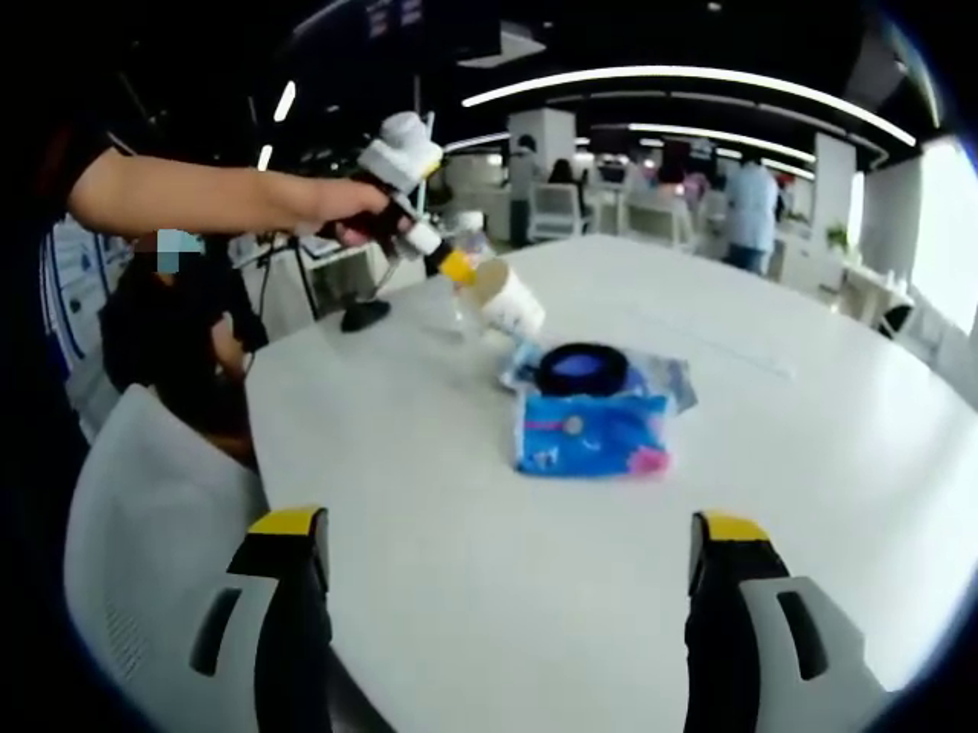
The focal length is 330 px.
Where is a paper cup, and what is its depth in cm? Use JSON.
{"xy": [508, 304], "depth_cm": 32.1}
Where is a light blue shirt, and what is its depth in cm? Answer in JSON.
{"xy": [752, 187], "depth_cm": 157.2}
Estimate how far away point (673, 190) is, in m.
1.897
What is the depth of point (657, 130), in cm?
345.0
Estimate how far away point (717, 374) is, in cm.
35.8
